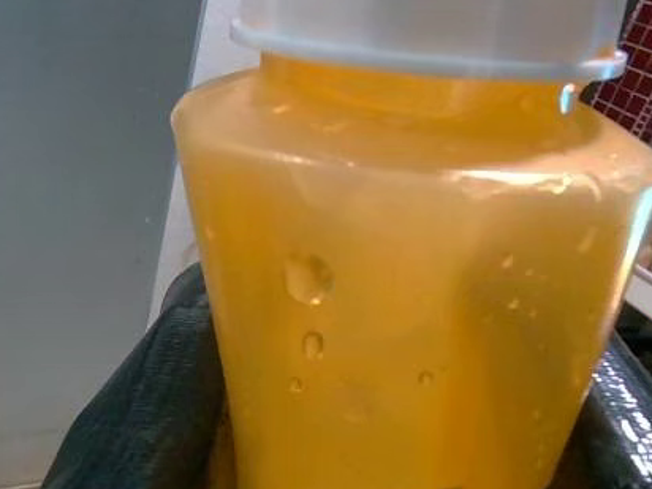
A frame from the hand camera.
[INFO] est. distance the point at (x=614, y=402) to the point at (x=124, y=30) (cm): 56.4
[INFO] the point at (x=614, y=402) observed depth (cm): 6.3
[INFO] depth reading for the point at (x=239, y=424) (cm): 6.4
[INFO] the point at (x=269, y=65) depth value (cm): 6.4
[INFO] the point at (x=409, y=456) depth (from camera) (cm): 6.0
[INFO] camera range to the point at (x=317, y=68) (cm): 6.2
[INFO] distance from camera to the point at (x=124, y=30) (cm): 54.9
